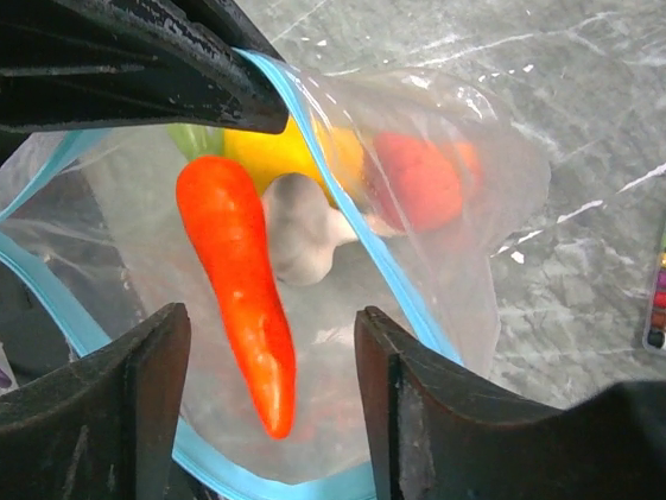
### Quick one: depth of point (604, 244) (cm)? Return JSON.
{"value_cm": 34.5}

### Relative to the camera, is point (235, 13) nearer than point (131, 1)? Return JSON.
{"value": false}

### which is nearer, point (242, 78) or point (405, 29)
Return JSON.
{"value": "point (242, 78)"}

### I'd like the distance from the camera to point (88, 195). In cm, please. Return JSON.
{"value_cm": 39.1}

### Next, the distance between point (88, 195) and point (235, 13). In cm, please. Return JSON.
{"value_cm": 32.0}

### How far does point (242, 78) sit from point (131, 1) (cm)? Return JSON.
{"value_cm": 3.1}

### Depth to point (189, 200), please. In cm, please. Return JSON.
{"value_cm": 22.6}

